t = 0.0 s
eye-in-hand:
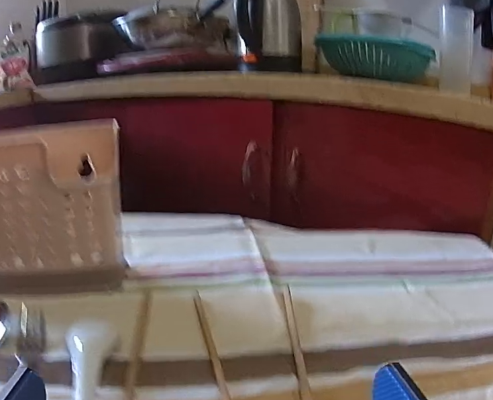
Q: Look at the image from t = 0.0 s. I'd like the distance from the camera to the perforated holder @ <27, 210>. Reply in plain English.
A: Seen from the camera, the perforated holder @ <27, 210> lies at a depth of 31.4cm.
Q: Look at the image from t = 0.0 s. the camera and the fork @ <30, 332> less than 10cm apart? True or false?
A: false
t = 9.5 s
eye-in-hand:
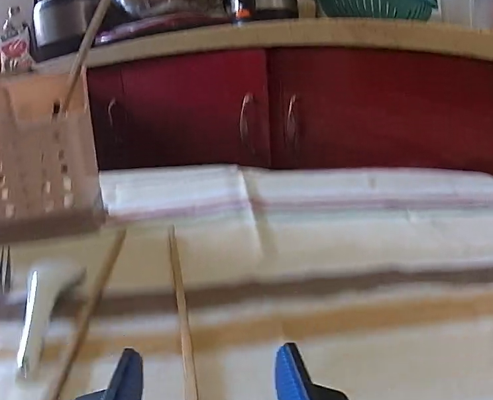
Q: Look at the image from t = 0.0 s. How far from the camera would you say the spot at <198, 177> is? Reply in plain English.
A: The camera is separated from the spot at <198, 177> by 80.0cm.
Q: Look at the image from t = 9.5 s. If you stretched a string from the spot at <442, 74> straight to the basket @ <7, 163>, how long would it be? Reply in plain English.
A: The direct distance between the spot at <442, 74> and the basket @ <7, 163> works out to 55.7cm.
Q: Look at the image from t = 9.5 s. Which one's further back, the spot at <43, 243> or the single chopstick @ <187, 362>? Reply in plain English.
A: Given the spot at <43, 243> and the single chopstick @ <187, 362>, the farther one from the lens is the spot at <43, 243>.
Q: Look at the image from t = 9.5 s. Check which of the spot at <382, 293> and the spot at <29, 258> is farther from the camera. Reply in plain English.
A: Out of the spot at <382, 293> and the spot at <29, 258>, the one further from the camera is the spot at <29, 258>.
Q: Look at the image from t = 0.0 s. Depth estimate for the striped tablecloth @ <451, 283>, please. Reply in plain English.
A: Along the camera's viewing axis, the striped tablecloth @ <451, 283> is 39.3cm out.
